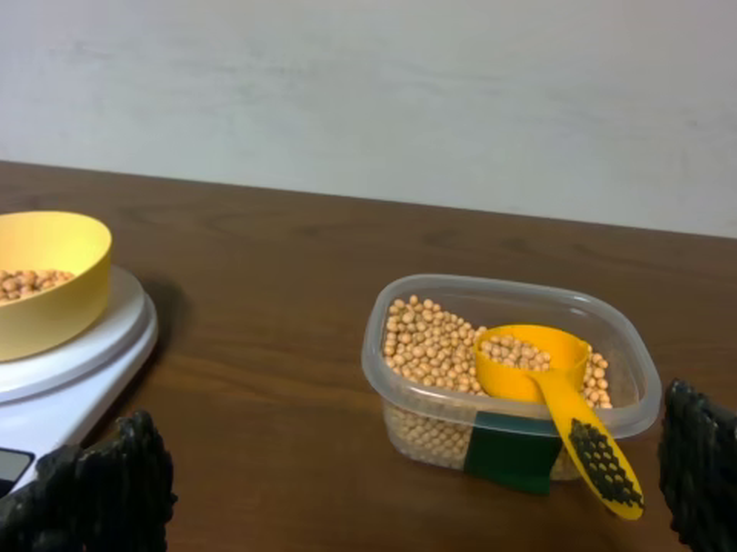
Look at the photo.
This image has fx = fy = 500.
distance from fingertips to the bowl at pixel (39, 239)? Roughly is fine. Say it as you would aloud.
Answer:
Thirty-six centimetres.
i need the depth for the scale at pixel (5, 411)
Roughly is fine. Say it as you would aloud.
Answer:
Twenty-seven centimetres.
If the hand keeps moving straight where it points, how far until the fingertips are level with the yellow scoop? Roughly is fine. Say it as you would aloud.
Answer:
Fifteen centimetres.
